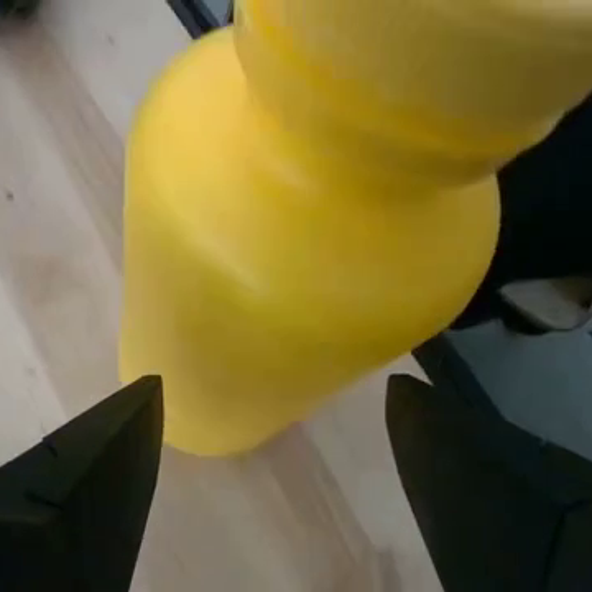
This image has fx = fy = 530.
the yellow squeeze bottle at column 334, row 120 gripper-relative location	0.2 cm to the right; 5.4 cm up; 3.0 cm back.
